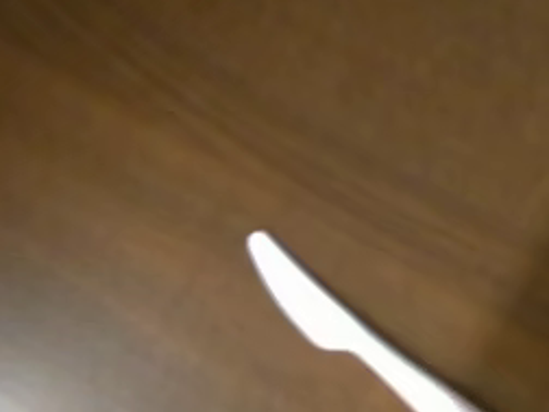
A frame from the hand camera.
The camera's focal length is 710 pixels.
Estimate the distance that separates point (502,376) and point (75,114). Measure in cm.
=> approximately 28.5 centimetres
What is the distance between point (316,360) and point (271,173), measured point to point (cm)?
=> approximately 10.5 centimetres
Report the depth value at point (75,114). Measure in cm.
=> approximately 43.9 centimetres
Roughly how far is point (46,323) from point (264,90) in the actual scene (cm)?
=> approximately 17.9 centimetres
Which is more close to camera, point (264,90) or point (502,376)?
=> point (502,376)
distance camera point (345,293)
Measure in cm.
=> approximately 37.0 centimetres
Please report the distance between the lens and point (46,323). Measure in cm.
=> approximately 41.9 centimetres
